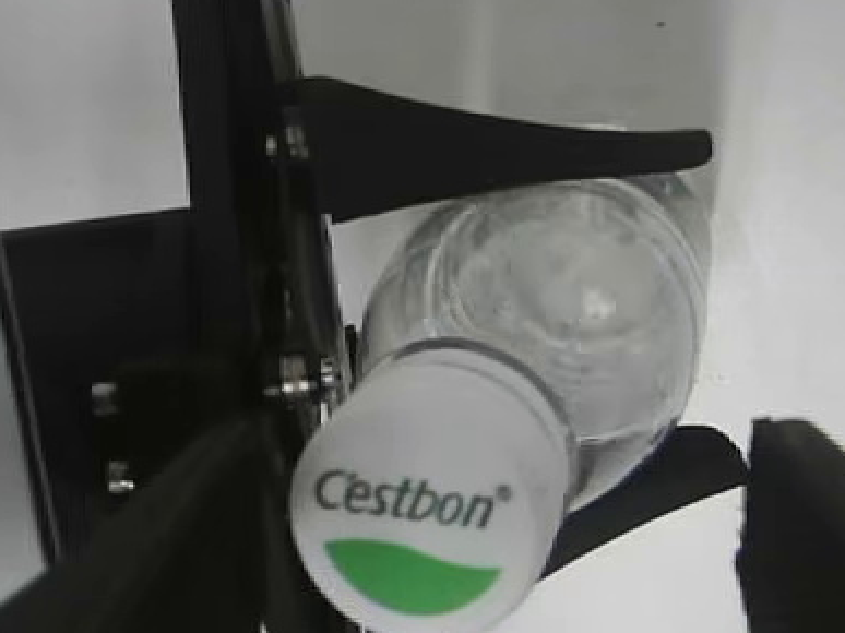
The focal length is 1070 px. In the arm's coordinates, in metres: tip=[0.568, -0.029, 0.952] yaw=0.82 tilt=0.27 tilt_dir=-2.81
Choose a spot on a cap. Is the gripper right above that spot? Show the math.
Cap: at (429, 522)
Spot straight below the gripper: (505, 503)
Gap right in the image ≈ -0.009 m
Gap up in the image ≈ -0.001 m
Image right, in the arm's axes = (cos(yaw), sin(yaw)) = (cos(0.82), sin(0.82)) = (0.682, 0.731)
Image up, in the arm's axes = (-sin(yaw), cos(yaw)) = (-0.731, 0.682)
Move = gap right × image right + gap up × image up = -0.009 × (0.682, 0.731) + (-0.001) × (-0.731, 0.682) = (-0.005, -0.007) m
New position = tip + move = (0.568, -0.029) + (-0.005, -0.007) = (0.563, -0.036) m
Distance to move = √((-0.005)² + (-0.007)²) = 0.009 m
Lined up (within 0.02 m)? 0.009 < 0.02, so yes
